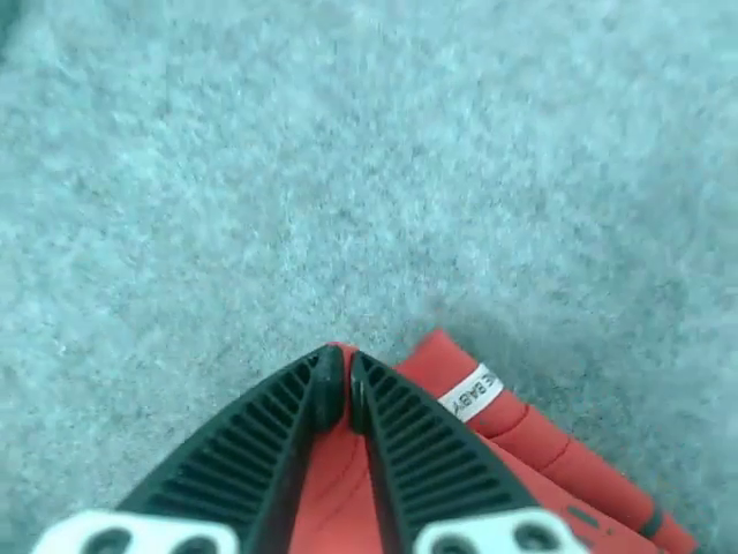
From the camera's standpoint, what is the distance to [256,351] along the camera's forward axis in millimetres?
174

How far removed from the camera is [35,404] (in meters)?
0.168

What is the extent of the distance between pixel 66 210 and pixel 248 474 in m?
0.132

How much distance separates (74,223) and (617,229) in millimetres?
187

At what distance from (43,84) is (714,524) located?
27.4 centimetres

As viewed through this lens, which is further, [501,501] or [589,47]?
[589,47]

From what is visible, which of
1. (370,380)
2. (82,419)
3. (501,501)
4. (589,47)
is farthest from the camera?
(589,47)

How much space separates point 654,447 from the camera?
17.9 cm

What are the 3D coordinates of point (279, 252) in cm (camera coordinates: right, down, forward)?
(-3.4, -0.9, 17.7)

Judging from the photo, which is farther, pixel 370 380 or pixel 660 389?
pixel 660 389

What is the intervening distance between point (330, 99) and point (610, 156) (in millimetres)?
102

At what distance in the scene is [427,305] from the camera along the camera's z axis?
7.04 inches

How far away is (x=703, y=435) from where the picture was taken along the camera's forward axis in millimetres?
180

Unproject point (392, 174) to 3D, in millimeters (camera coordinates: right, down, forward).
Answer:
(4, -36, 182)

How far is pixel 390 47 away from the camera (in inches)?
7.33

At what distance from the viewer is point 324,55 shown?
0.605ft

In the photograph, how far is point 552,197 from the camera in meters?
0.185
